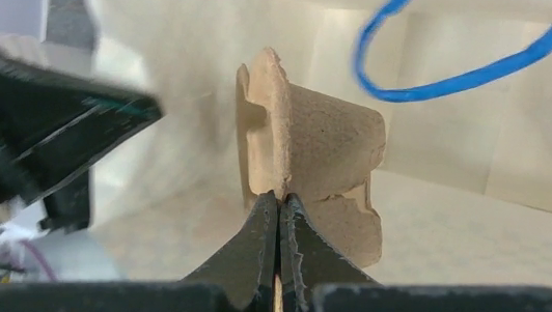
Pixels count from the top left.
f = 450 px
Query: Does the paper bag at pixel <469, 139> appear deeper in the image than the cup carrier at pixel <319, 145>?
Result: yes
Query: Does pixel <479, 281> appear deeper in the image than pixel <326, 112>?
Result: yes
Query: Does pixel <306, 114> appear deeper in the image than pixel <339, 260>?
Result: yes
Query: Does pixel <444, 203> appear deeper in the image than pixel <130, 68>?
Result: yes
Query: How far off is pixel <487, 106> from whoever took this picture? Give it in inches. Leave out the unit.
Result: 15.2
